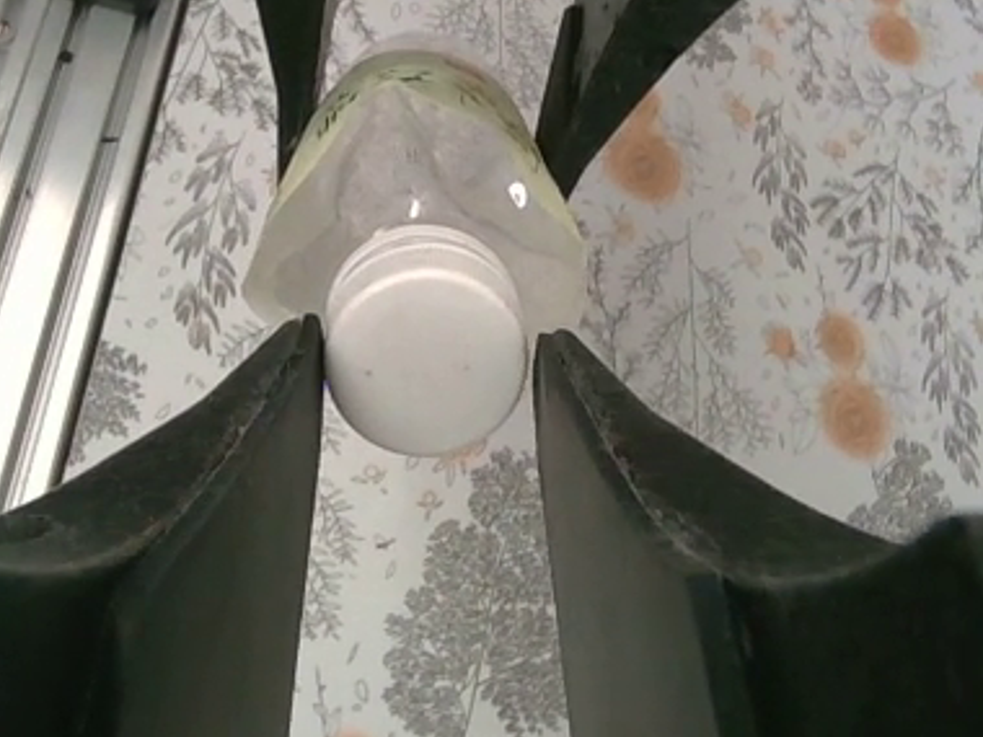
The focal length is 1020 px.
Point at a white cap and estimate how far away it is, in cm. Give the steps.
Pixel: (425, 334)
Opposite edges: (426, 226), (426, 453)
Span in the image = 453 - 226 = 227 px
True span ≈ 3.4 cm
Distance from the camera = focal length * true span / span in the image = 1020 * 3.4 / 227 = 15.3 cm
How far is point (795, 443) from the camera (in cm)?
51.6
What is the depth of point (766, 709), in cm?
5.5
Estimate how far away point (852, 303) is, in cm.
56.1
